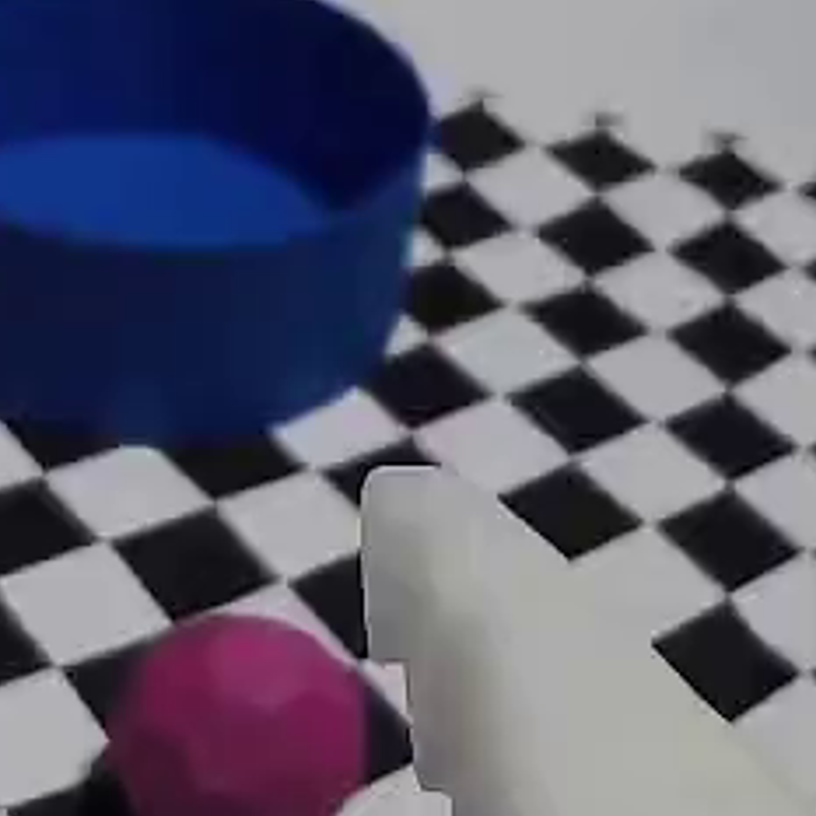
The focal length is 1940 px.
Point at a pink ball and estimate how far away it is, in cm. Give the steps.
Pixel: (239, 733)
Edge pixels: (140, 662), (333, 813)
Span in the image = √((333 − 140)² + (813 − 662)²) = 245 px
Physical span ≈ 3.2 cm
Distance = focal length × physical span ÷ span in the image = 1940 × 3.2 ÷ 245 = 25.3 cm
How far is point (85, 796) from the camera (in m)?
0.255
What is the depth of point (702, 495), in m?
0.317
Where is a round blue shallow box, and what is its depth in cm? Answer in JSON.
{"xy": [152, 166], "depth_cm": 39.3}
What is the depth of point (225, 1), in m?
0.383
